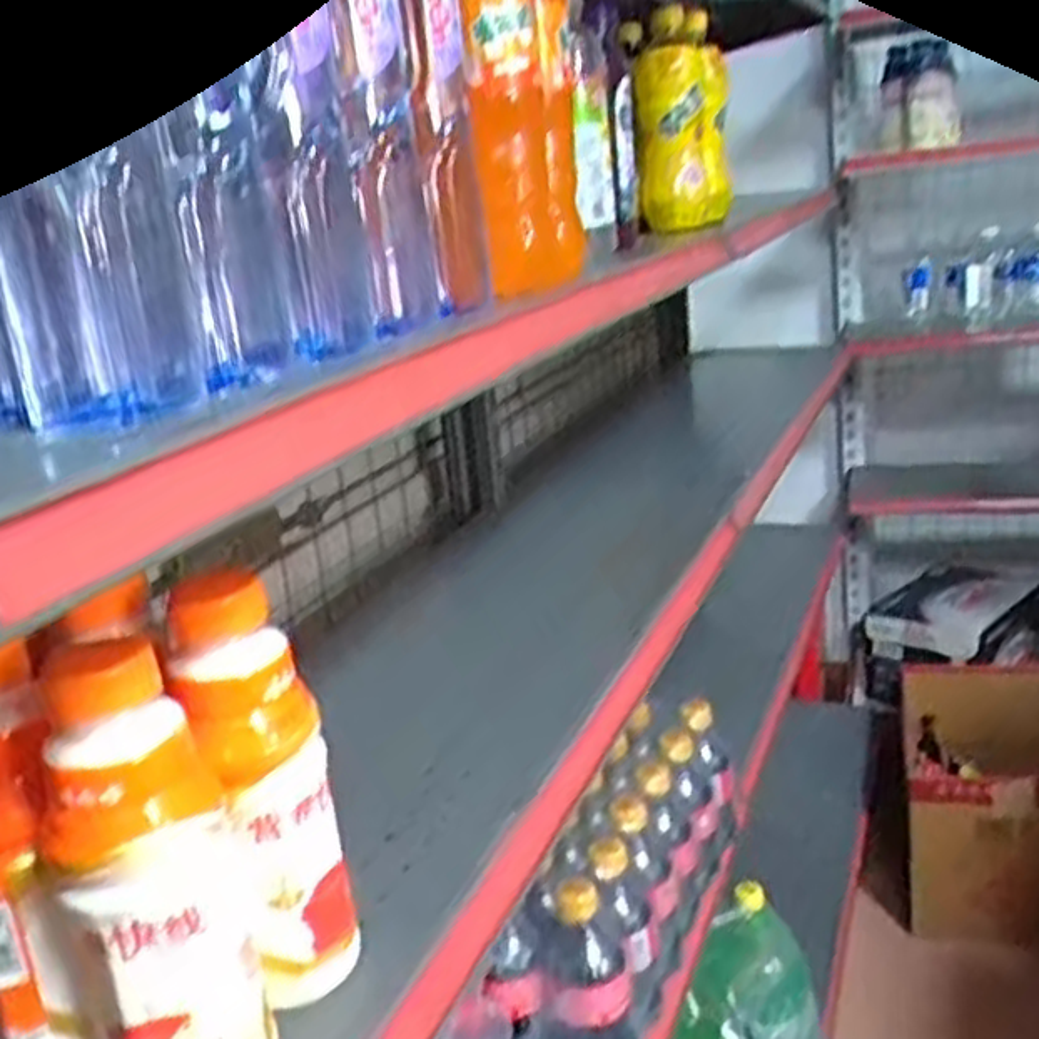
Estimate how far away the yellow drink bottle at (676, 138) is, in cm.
111.7
